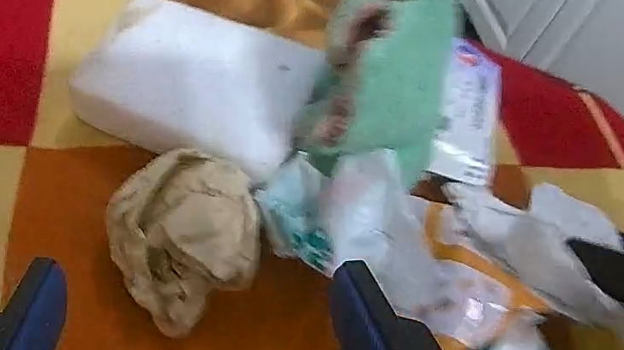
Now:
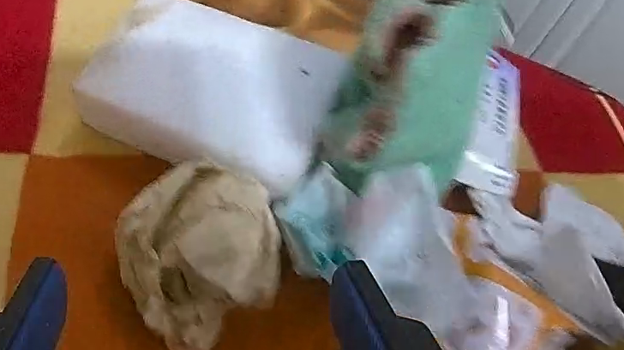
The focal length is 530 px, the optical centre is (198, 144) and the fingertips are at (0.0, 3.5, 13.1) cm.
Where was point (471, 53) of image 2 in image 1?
[429, 45]
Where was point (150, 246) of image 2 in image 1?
[137, 227]
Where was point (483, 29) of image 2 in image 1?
[439, 23]
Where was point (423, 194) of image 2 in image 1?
[390, 179]
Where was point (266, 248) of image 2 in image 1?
[246, 230]
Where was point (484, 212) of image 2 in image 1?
[461, 202]
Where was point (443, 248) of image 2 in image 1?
[410, 230]
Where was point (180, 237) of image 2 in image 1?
[166, 219]
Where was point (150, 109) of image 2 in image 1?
[141, 105]
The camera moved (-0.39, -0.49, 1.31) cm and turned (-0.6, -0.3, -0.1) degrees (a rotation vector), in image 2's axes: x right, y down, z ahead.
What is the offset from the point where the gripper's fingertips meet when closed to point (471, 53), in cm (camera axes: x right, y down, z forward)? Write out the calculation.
Match in image 1: (429, 45)
Lens distortion: too large to triangulate
Depth by eye ≈ 11.4 cm
Right of the camera ≈ 6.6 cm
Down from the camera ≈ -2.2 cm
Offset = (right, down, depth) − fingertips = (6.6, -2.2, 11.4) − (0.0, 3.5, 13.1) = (6.6, -5.7, -1.7) cm
Between the fingers? no
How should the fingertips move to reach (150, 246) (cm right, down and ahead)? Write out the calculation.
Match in image 1: (137, 227)
Lens distortion: small
Without the rotation = (137, 227) rotated by (0.6, 0.3, 0.1) degrees = (140, 221)
Shift in y = 221 − 246 = -25 px
Pixels from centre = 221 − 144 = 77 px
Depth = (focal length × move down − pixels from centre × move ahead) / shift = (530 × (-0.49) − 77 × 1.31) / (-25) = (-259.7 − 100.87) / (-25) = -360.57 / (-25) = 14.4 cm
Right of the camera = (x − centre x) × depth / focal length = (150 − 198) × 14.4 / 530 = -1.3 cm
Down from the camera = (y − centre y) × depth / focal length = (246 − 144) × 14.4 / 530 = 2.8 cm
Offset = (right, down, depth) − fingertips = (-1.3, 2.8, 14.4) − (0.0, 3.5, 13.1) = (-1.3, -0.7, 1.3) cm
Between the fingers? maybe
